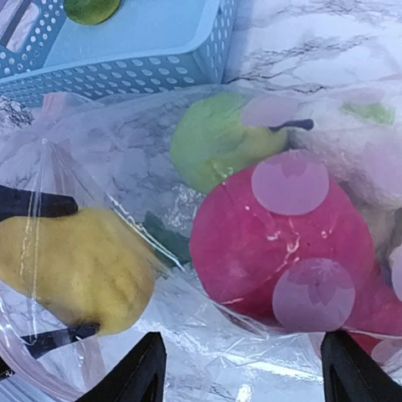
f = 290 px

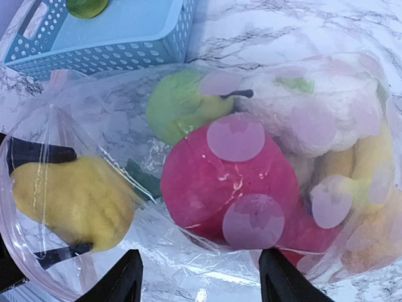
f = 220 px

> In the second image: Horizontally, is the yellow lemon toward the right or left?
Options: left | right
left
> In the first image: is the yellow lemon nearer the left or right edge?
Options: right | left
left
